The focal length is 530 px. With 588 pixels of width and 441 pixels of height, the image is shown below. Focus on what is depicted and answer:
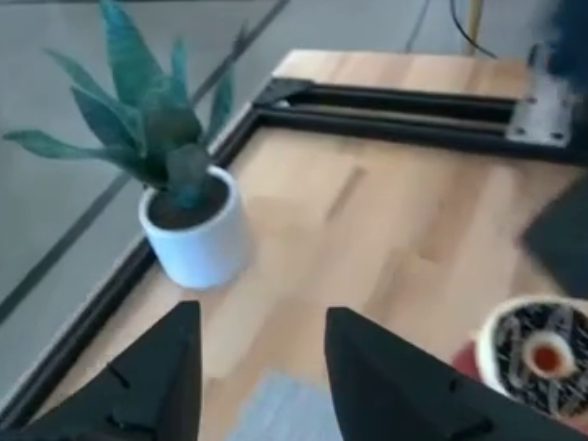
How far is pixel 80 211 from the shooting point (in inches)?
81.04

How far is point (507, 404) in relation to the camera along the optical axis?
0.071 metres

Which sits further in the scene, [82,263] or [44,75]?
[44,75]

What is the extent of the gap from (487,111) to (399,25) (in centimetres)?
230.1

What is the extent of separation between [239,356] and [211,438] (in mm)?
72

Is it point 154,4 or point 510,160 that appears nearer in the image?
point 510,160

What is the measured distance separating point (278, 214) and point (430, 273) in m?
0.165

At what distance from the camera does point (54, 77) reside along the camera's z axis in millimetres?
2967

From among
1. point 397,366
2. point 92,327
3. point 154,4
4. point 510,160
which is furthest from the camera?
point 154,4

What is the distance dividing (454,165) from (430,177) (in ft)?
0.094

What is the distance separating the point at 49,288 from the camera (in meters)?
1.762

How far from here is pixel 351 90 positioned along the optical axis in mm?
672

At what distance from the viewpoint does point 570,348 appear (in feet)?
1.157

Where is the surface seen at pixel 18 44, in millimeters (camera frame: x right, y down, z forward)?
(-1872, -1200, 3400)

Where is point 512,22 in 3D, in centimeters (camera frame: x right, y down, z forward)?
(96.0, -88.5, 252.8)

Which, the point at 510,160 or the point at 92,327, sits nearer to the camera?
the point at 92,327

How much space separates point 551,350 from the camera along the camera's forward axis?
0.353 m

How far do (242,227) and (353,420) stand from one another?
15.88 inches

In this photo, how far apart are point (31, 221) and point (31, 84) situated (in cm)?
128.5

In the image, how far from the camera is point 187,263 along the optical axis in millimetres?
475

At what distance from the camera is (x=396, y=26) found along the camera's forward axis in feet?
8.860

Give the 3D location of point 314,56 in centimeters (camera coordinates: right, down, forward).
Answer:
(2.6, -23.3, 76.8)

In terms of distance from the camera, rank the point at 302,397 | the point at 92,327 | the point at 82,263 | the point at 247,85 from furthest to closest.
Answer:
the point at 247,85
the point at 82,263
the point at 92,327
the point at 302,397
